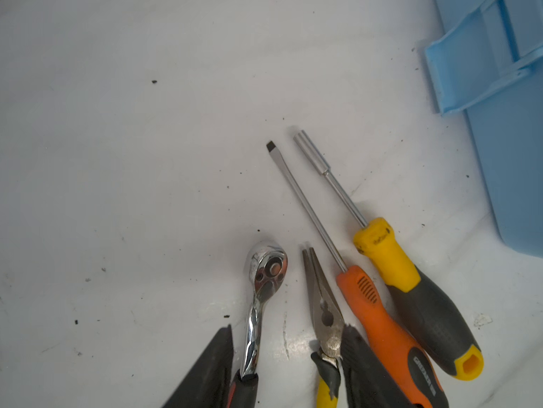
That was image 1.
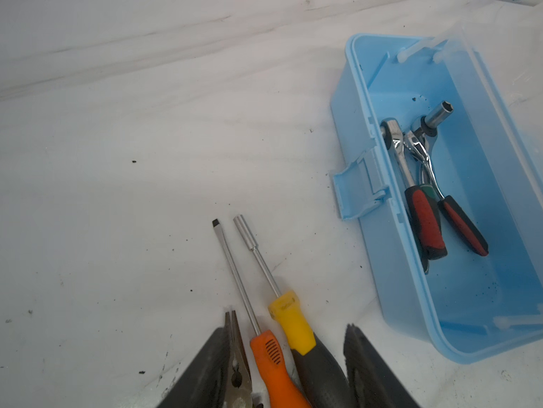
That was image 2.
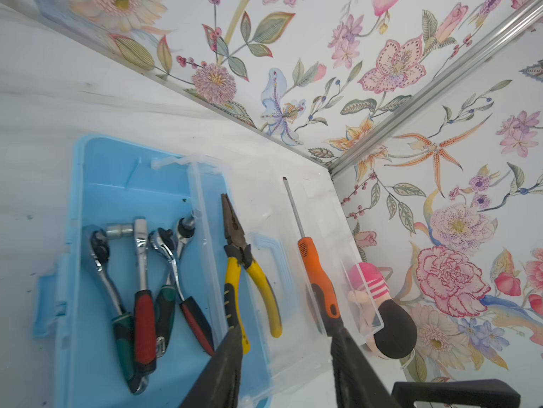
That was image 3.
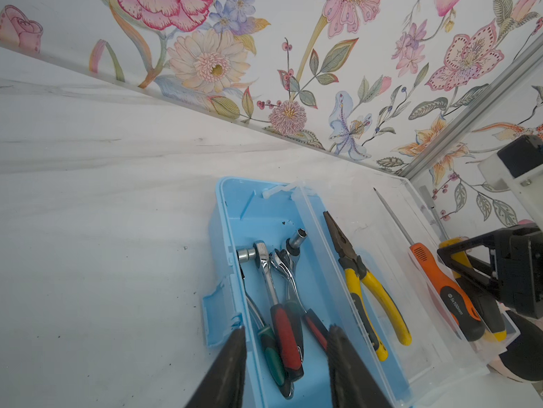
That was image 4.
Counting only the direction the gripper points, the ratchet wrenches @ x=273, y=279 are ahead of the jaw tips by 17.6 cm.
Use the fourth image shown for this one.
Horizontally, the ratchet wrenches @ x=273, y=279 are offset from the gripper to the left.
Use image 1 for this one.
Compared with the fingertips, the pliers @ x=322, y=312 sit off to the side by 2.5 cm right.
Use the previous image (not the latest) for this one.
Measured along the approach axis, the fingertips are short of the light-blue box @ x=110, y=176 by 19.9 cm.
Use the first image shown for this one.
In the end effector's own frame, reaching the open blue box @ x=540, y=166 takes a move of 13.8 cm right, 4.9 cm up and 6.1 cm forward.
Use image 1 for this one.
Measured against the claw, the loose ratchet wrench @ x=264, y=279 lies left.
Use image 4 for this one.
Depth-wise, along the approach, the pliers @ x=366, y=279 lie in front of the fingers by 14.6 cm.
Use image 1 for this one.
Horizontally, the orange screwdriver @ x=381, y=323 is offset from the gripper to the right.
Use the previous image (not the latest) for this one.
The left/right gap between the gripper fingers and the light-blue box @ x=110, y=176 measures 20.0 cm left.
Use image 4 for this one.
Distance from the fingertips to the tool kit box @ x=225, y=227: 16.3 cm.
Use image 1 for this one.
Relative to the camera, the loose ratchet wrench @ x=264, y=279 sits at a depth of 15.2 cm.
